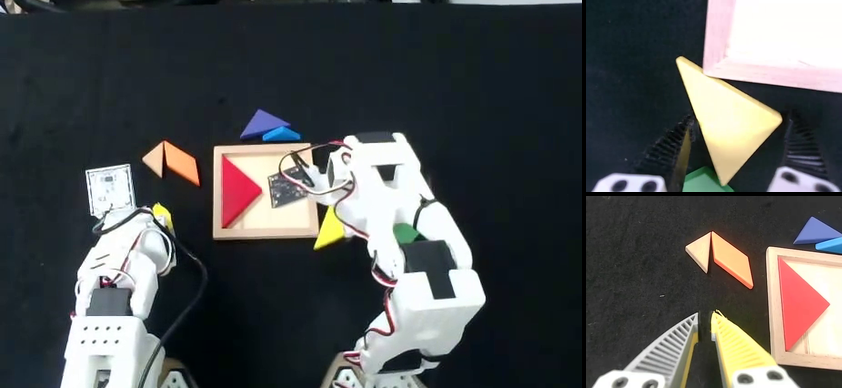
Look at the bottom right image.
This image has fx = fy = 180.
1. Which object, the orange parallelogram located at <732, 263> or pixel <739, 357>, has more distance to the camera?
The orange parallelogram located at <732, 263>, I'd say.
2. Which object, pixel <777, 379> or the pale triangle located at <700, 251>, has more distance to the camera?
The pale triangle located at <700, 251>, I'd say.
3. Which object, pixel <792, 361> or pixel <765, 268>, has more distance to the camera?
Pixel <765, 268>, I'd say.
